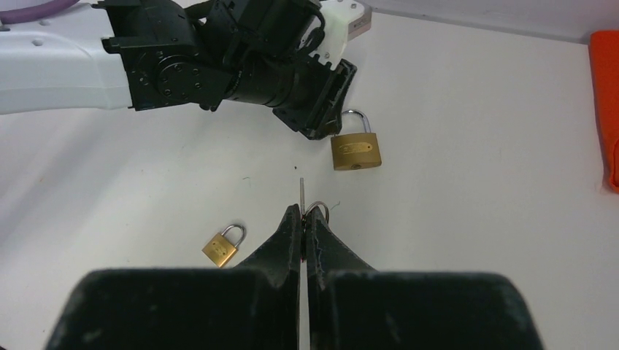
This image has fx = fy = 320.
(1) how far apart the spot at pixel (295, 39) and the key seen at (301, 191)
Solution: 22.0 cm
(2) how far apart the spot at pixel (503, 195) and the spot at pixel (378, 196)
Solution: 16.3 cm
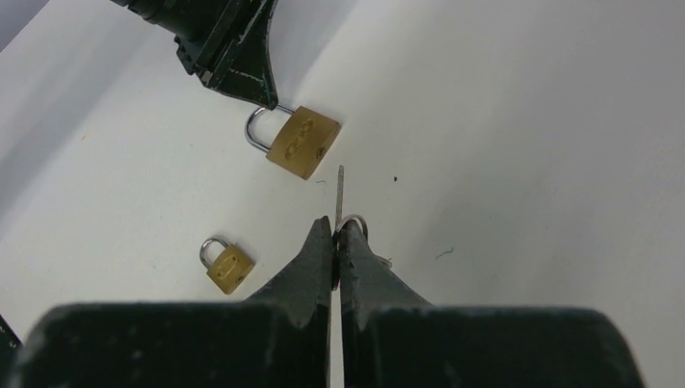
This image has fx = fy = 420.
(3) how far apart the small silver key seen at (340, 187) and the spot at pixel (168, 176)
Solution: 20.5 cm
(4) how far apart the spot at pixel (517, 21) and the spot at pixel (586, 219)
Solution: 21.5 cm
